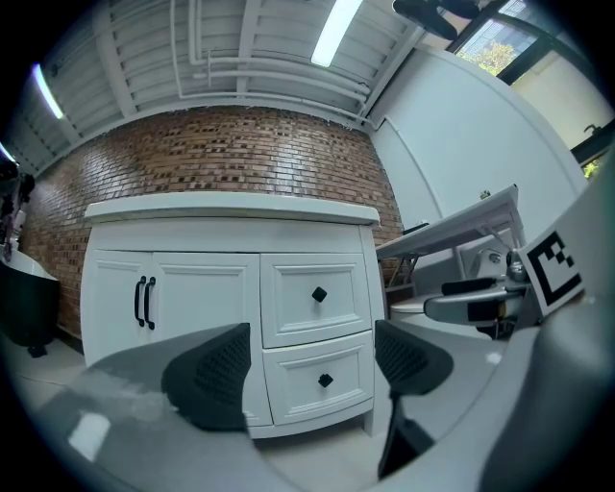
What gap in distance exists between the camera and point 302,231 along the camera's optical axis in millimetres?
361

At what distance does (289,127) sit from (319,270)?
1.263 metres

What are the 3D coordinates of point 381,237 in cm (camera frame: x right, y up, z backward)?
(50.5, 6.7, -94.5)

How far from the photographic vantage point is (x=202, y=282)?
26.3 cm

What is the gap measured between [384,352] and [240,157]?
43.06 inches

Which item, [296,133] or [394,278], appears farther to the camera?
[296,133]

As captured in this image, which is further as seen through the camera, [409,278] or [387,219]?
[387,219]

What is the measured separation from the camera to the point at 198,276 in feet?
0.863

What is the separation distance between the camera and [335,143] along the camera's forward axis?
3.608 feet

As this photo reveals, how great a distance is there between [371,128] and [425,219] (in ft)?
4.033

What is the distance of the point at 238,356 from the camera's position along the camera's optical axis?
65 millimetres

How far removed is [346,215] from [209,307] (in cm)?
39.3

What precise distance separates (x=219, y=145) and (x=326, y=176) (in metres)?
0.782

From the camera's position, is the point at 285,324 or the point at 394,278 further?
the point at 394,278

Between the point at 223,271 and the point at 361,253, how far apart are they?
357 millimetres

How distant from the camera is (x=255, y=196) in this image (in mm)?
309

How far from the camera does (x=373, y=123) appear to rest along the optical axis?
124.3cm

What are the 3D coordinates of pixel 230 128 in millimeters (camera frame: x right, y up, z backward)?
(-613, 926, -853)

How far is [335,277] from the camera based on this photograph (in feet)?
1.181

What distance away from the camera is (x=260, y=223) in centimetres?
33.3

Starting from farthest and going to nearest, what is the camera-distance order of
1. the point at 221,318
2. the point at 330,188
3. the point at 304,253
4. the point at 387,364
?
1. the point at 330,188
2. the point at 304,253
3. the point at 221,318
4. the point at 387,364

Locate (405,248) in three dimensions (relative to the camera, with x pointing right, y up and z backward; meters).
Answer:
(0.429, -0.004, -0.574)

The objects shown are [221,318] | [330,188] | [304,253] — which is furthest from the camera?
[330,188]
